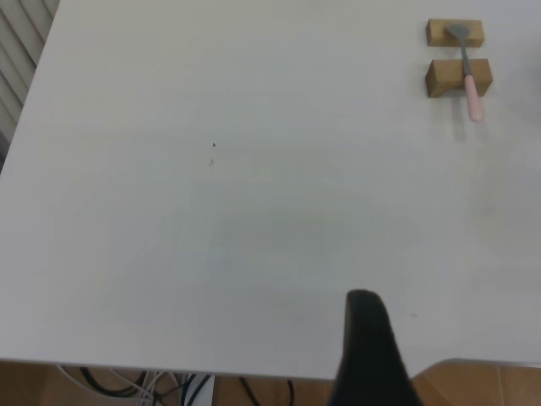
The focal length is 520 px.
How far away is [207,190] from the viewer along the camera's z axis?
20.67 inches

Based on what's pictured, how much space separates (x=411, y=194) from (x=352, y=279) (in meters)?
0.11

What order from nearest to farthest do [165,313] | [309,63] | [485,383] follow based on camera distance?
[165,313] < [309,63] < [485,383]

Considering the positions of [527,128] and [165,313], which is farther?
[527,128]

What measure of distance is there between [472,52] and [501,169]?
0.508 ft

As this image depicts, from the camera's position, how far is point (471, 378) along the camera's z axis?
3.524 ft

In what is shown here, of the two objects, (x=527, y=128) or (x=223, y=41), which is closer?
(x=527, y=128)

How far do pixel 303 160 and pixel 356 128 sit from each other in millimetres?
69

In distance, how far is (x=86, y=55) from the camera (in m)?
0.61

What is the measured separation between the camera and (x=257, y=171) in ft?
1.75

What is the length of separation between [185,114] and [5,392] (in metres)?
0.93

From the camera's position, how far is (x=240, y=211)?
51.4cm

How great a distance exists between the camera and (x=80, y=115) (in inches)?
22.44

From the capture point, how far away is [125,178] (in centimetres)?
53.4

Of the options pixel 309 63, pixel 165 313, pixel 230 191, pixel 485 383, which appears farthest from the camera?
pixel 485 383

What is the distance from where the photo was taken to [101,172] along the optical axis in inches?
21.16

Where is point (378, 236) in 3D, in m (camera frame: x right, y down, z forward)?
(0.098, 0.026, 0.499)

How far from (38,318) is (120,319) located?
2.90 inches

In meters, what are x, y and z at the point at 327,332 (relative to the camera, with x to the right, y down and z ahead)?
(0.010, 0.025, 0.103)

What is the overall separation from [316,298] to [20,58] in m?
0.49

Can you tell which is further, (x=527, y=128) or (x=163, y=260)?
(x=527, y=128)

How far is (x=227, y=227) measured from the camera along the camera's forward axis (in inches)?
19.91

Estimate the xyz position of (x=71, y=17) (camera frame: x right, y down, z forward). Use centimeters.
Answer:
(-24.9, -23.4, 63.7)
